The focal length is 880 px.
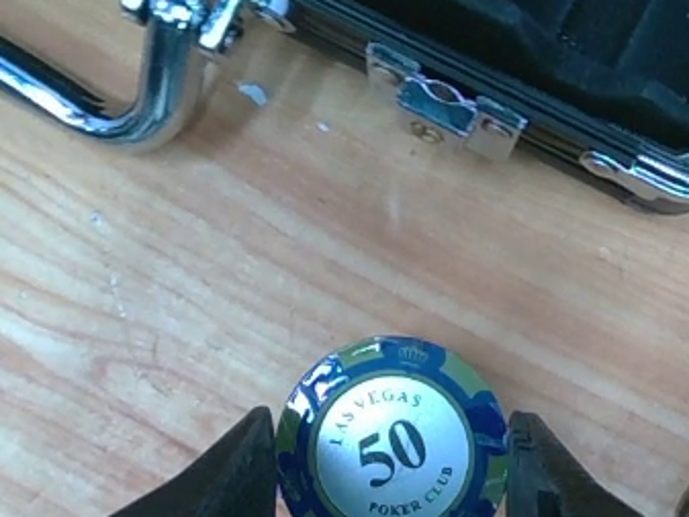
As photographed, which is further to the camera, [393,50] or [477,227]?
[477,227]

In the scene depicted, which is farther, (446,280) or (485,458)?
(446,280)

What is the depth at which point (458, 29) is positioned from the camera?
14.1 centimetres

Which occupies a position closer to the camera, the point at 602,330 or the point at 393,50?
the point at 393,50

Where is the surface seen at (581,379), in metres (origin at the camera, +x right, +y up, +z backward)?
(0.047, -0.024, -0.169)

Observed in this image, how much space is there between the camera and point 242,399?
0.176 m

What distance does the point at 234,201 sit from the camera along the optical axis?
0.593 feet

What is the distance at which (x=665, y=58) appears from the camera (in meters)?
0.161

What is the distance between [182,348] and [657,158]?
97 millimetres

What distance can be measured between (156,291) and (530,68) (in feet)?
0.282

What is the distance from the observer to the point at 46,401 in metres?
0.180

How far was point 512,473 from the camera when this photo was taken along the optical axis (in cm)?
12.1

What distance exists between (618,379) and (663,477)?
21 mm

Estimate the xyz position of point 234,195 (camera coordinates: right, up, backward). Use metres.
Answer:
(-0.021, 0.012, -0.181)

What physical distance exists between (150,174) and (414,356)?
0.070 metres

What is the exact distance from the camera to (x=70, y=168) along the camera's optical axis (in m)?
0.185

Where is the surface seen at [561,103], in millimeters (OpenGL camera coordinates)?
(35, 25, -141)

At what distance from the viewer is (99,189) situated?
0.603 ft

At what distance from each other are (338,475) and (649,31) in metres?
0.101

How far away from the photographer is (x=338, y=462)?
145mm

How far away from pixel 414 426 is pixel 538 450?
29 mm
